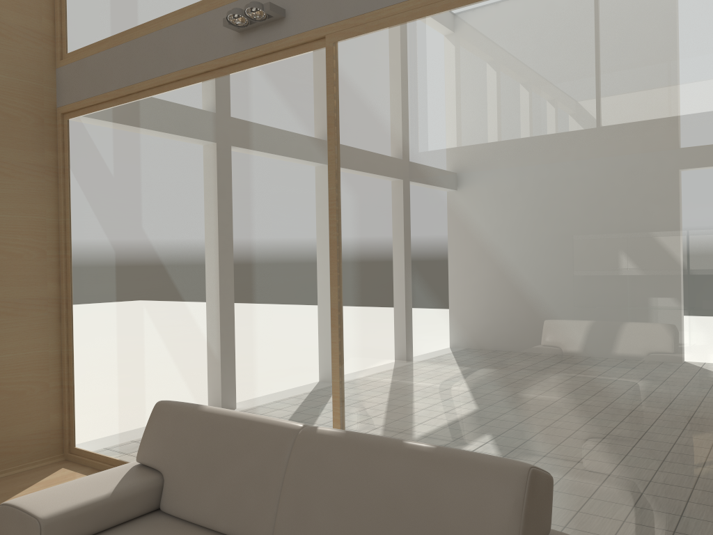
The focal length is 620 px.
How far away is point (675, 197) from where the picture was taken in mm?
2284

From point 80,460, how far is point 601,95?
14.1 feet

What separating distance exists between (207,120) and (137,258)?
1110 millimetres

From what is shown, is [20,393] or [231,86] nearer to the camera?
[231,86]

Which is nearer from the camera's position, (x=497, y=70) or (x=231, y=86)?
(x=497, y=70)

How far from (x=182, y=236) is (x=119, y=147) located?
0.92 metres

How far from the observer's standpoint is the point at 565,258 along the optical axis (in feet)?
8.26

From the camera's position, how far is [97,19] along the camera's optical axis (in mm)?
4459

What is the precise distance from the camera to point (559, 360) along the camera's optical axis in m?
2.54

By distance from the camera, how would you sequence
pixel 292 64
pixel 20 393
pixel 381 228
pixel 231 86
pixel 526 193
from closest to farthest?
1. pixel 526 193
2. pixel 381 228
3. pixel 292 64
4. pixel 231 86
5. pixel 20 393

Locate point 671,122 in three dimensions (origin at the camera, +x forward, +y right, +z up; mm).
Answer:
(2289, 1168, 538)

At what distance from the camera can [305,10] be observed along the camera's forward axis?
3.30 meters

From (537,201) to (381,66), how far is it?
1.05 meters

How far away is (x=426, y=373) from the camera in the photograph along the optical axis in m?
2.90

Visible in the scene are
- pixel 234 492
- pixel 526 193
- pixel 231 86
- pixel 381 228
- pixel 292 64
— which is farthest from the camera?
pixel 231 86

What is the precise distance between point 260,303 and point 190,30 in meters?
1.76

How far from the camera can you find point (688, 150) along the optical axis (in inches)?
88.8

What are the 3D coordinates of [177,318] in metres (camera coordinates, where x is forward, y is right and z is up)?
(3.98, -1.15, -0.33)

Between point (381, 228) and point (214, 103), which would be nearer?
point (381, 228)

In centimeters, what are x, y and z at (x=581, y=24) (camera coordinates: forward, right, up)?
(247, 90, 97)

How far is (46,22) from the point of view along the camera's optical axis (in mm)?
4685

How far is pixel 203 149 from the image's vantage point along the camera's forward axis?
3.82 m

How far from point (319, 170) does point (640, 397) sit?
188 centimetres
